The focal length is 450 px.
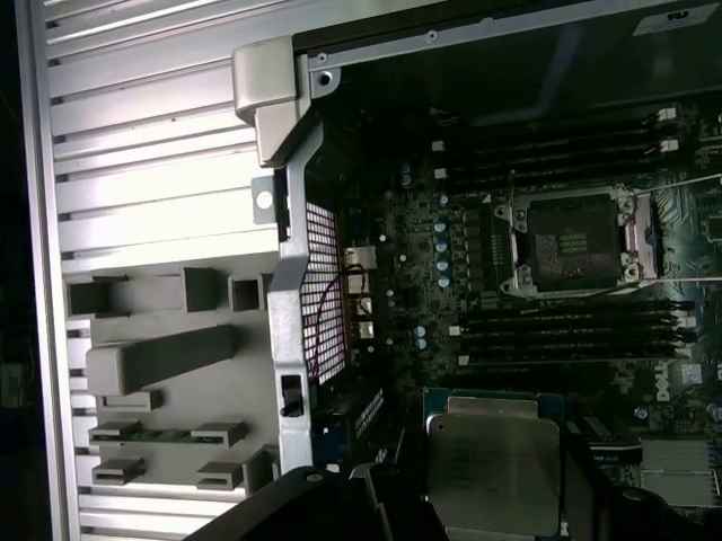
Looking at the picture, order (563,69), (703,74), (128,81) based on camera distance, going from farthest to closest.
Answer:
1. (128,81)
2. (703,74)
3. (563,69)

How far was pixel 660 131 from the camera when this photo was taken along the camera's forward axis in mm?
286

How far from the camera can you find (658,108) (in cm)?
29.2

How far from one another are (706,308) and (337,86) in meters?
0.27

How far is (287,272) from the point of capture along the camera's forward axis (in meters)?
0.21

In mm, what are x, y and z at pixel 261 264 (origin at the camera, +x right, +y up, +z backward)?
(-83, 13, -381)

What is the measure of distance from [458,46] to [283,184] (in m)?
0.10

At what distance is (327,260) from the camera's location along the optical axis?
0.950 ft

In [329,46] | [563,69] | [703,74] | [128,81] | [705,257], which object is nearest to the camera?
[329,46]

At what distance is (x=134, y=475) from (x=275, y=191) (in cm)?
32.9

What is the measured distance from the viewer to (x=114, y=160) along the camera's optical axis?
0.42 metres

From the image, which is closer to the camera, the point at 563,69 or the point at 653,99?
the point at 563,69

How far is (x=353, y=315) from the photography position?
1.067 ft

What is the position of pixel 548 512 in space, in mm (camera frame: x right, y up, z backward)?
(53, -66, -125)

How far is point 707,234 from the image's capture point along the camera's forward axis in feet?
0.94

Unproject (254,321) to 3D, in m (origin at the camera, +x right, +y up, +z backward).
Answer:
(-0.089, -0.037, -0.383)

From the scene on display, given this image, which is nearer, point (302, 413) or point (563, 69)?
point (302, 413)

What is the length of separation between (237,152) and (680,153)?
13.13 inches

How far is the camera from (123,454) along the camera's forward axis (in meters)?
0.42

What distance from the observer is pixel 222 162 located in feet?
1.29

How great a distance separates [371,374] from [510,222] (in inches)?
5.85

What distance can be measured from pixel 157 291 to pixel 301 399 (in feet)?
0.86

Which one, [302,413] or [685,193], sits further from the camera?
[685,193]
